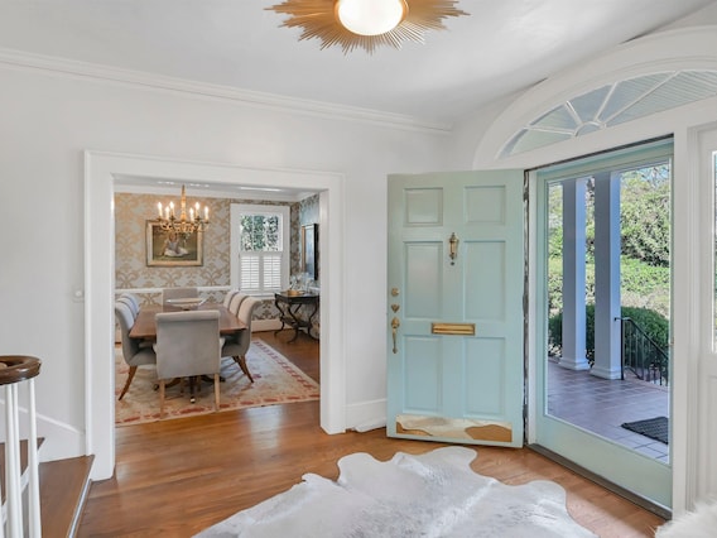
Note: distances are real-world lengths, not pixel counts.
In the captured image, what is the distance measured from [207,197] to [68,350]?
5273mm

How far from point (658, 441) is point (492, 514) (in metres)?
1.09

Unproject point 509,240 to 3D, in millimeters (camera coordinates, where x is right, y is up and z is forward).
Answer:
(1125, 212, 3211)

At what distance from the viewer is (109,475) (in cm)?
274

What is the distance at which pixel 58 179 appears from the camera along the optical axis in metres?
2.65

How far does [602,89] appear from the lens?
2609mm

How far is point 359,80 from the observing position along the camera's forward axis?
295cm

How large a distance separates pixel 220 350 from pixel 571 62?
144 inches

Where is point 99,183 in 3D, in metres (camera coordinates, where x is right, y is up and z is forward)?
(-1.66, 0.55, 2.71)

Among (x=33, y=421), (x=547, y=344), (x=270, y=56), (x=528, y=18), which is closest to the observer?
(x=33, y=421)

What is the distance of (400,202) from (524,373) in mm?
1613

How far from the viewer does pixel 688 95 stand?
218 centimetres

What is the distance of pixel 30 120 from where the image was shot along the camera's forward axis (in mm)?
2585

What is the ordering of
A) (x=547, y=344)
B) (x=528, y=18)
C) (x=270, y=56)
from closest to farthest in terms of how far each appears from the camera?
(x=528, y=18)
(x=270, y=56)
(x=547, y=344)

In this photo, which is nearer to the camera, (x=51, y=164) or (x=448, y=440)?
(x=51, y=164)

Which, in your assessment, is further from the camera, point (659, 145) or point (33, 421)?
point (659, 145)

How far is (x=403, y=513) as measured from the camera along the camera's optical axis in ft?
7.73

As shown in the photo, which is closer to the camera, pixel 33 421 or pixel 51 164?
pixel 33 421

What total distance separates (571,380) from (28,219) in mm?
3747

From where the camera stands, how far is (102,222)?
2.72 metres

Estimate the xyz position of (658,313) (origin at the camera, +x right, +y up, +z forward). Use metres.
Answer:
(1.75, -0.26, 2.53)

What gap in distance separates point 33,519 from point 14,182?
1.97 metres

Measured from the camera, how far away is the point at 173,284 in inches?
288
